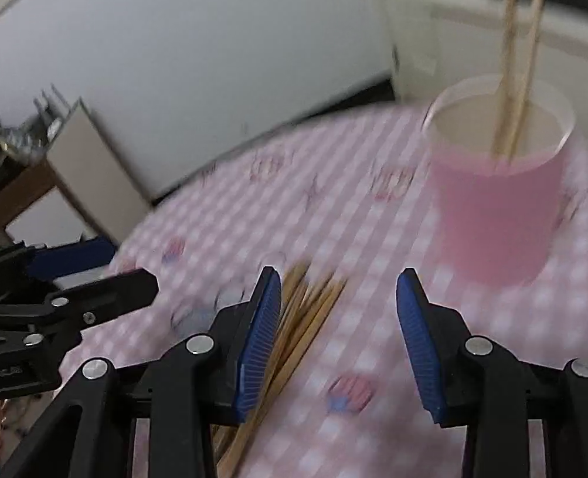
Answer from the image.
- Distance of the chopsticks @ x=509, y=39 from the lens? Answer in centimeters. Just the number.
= 15.1
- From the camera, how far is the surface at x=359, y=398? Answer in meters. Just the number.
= 0.201
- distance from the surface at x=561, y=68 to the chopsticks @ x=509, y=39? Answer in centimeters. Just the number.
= 26.2
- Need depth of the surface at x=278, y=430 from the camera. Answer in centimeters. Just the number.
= 20.4
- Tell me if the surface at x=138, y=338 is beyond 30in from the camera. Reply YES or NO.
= NO.
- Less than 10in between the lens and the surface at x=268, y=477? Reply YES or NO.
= YES.
